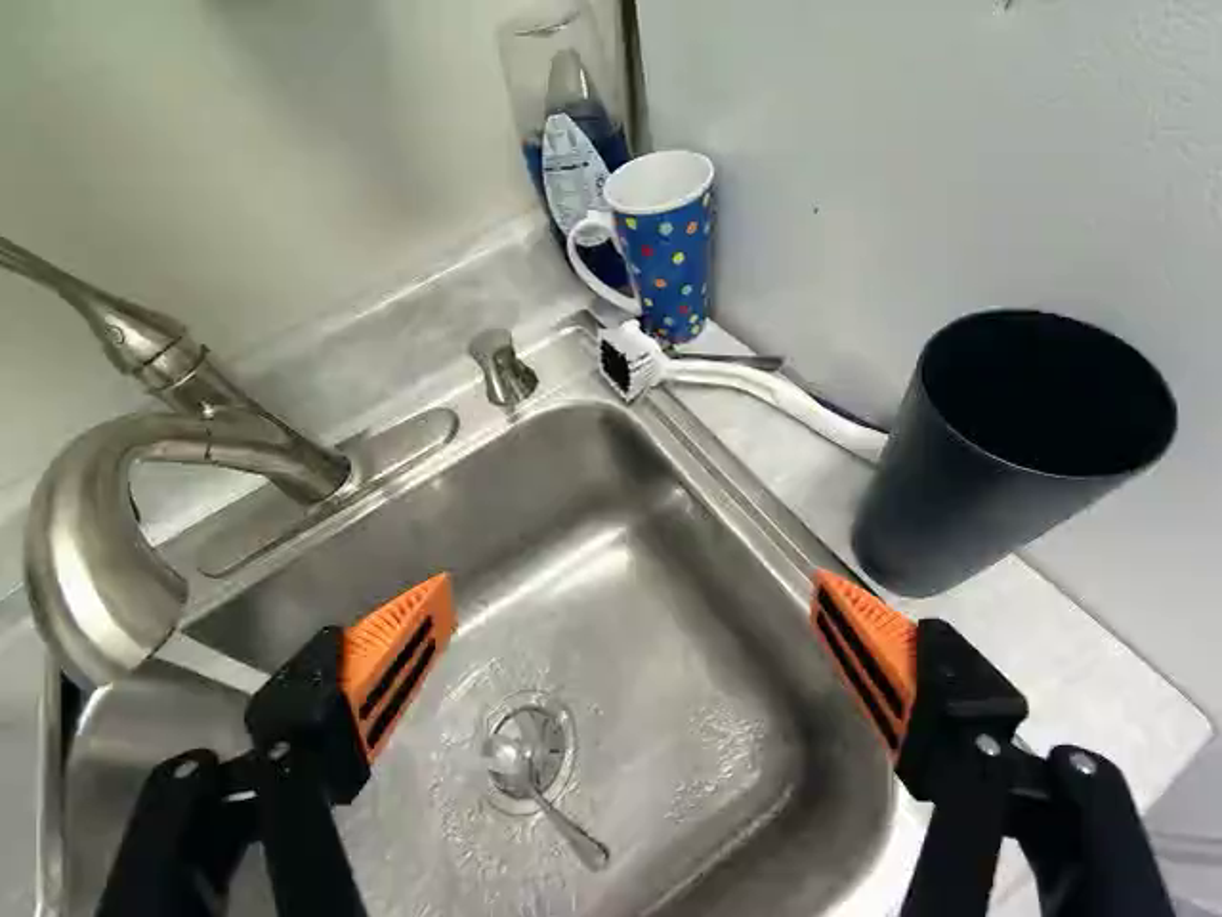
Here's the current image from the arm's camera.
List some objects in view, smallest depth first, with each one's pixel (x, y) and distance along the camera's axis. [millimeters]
- black cup: [1011, 423], 226 mm
- blue polka dot mug: [659, 216], 338 mm
- dish soap bottle: [568, 102], 345 mm
- white dish brush: [631, 360], 387 mm
- metal faucet: [508, 381], 440 mm
- stainless steel sink: [615, 570], 549 mm

